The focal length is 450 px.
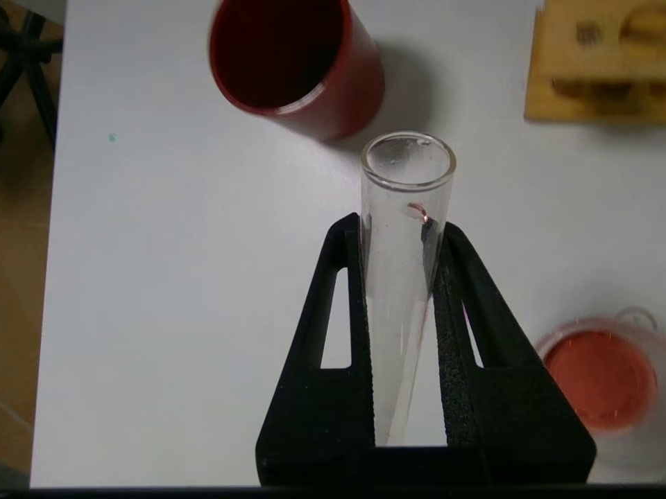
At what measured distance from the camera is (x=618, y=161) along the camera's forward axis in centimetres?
25.3

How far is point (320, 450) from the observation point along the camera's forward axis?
0.069 m

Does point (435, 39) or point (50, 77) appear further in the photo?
point (50, 77)

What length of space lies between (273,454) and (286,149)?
28.4 centimetres

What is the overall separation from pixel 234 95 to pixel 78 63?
0.249 m

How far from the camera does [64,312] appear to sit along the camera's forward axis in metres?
0.417

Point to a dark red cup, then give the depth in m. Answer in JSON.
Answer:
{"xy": [287, 62], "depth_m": 0.297}

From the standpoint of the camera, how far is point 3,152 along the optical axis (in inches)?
65.96

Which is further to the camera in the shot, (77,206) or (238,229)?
(77,206)

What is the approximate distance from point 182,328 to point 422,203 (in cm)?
30.9

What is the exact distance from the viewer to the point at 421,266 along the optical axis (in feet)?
0.374

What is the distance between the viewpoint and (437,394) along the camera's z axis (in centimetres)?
29.3

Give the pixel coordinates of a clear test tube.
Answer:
[408,163]

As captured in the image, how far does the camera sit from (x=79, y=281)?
40.9 centimetres

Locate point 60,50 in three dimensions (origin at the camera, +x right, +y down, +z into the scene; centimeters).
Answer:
(-81.0, -59.3, 136.7)

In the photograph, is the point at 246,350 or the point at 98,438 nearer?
the point at 246,350

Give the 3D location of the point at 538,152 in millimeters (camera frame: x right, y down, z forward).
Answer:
(127, -60, 269)

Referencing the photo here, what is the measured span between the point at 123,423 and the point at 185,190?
20.8 centimetres

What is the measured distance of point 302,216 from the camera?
0.327m
